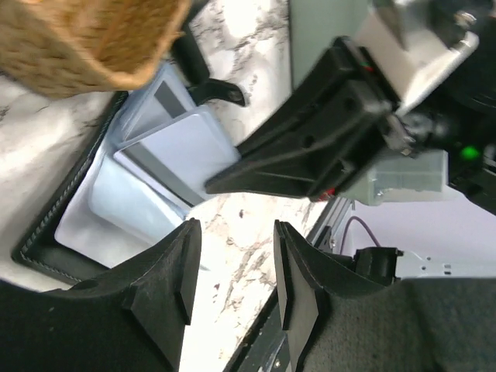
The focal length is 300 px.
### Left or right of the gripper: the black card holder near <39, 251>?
Horizontally, the black card holder near <39, 251> is offset from the gripper to the left.

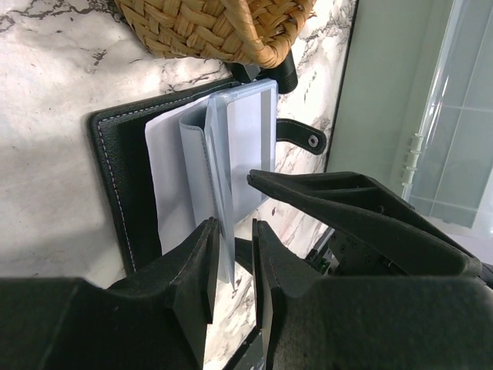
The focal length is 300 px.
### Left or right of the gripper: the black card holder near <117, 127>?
Horizontally, the black card holder near <117, 127> is offset from the gripper to the left.

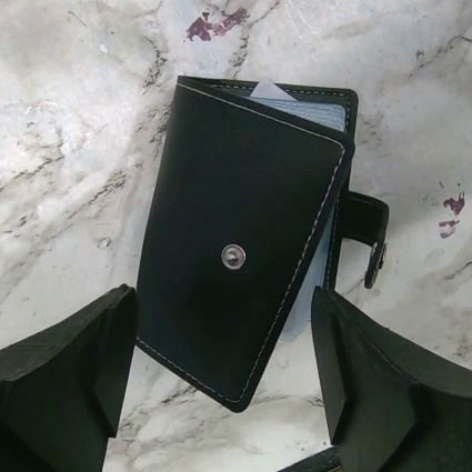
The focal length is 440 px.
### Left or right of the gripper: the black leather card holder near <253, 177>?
Horizontally, the black leather card holder near <253, 177> is offset from the gripper to the right.

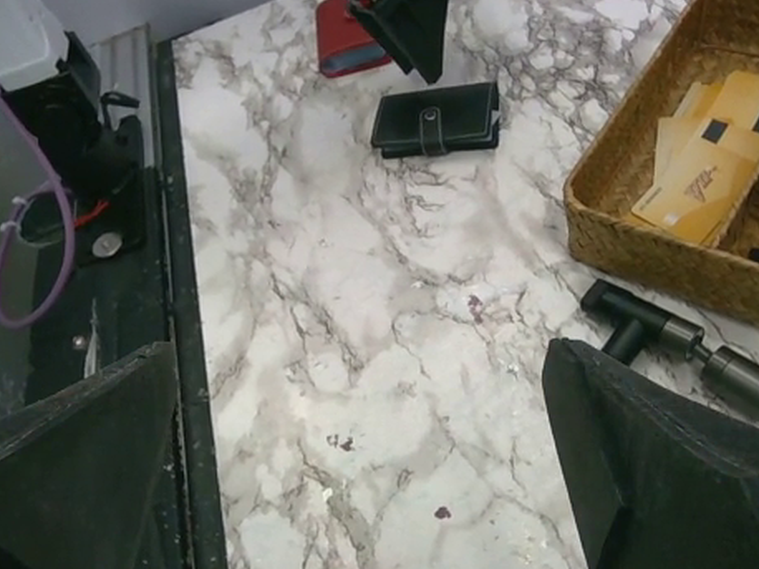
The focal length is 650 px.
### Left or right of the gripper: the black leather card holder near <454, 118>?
Horizontally, the black leather card holder near <454, 118> is offset from the gripper to the right.

